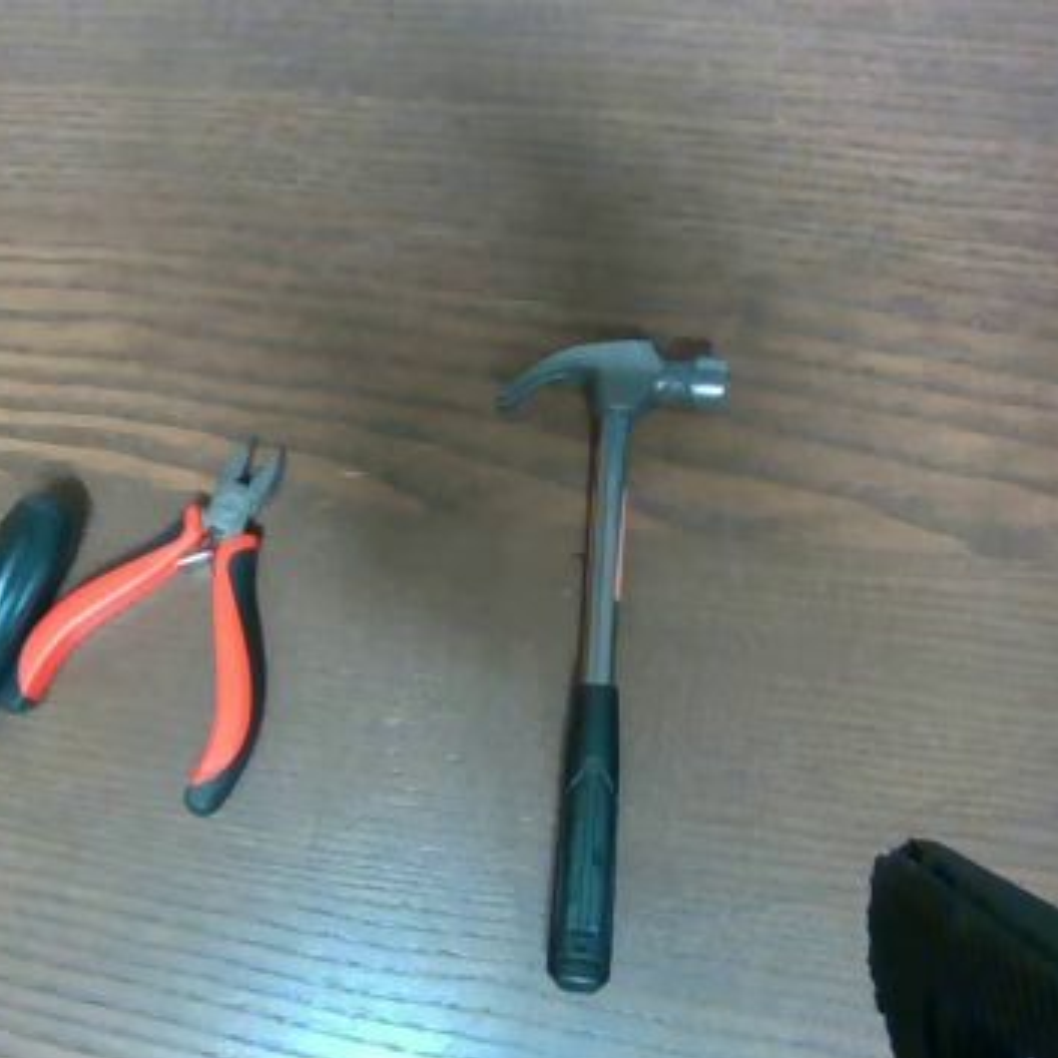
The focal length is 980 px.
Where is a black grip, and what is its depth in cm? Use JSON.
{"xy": [590, 767], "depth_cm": 27.1}
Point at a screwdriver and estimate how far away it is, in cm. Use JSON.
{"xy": [22, 569], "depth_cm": 28.7}
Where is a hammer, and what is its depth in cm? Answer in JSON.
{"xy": [629, 377], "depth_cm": 29.0}
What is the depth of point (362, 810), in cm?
28.3
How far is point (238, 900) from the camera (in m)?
0.281
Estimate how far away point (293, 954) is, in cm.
27.7
